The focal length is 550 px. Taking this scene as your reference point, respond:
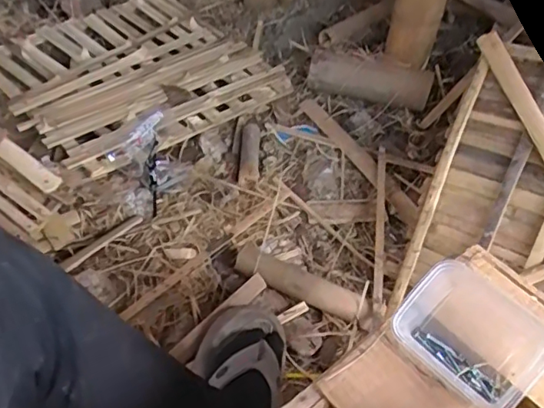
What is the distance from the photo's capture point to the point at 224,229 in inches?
37.17

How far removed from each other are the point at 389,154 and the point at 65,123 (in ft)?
2.02

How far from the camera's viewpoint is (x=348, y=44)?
50.11 inches

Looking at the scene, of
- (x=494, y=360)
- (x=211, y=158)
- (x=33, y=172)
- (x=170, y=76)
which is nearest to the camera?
(x=494, y=360)

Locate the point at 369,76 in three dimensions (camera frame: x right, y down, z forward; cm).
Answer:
(20.9, -27.3, 118.2)

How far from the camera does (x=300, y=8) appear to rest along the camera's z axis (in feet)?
4.84

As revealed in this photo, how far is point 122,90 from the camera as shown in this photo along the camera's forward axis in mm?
1142

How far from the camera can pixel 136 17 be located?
1419mm

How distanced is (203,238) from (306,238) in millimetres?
183

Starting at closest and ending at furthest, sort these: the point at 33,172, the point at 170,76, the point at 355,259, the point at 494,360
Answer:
the point at 494,360
the point at 33,172
the point at 355,259
the point at 170,76

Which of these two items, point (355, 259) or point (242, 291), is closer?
point (242, 291)

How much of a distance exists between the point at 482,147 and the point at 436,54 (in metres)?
0.53

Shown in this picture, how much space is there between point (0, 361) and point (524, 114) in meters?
0.76

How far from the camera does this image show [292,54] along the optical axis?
1.29m

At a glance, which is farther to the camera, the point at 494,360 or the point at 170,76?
the point at 170,76

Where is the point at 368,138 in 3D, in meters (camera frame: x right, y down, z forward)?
(0.197, -0.134, 1.132)

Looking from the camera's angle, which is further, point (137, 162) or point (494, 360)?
point (137, 162)

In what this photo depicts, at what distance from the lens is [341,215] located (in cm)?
101.2

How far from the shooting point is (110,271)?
33.77 inches

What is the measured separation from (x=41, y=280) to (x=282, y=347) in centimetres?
47.2

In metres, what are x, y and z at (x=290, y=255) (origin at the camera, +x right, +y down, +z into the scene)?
(0.030, 0.086, 0.934)

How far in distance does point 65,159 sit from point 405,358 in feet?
2.37

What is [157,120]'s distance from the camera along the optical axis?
3.219 feet
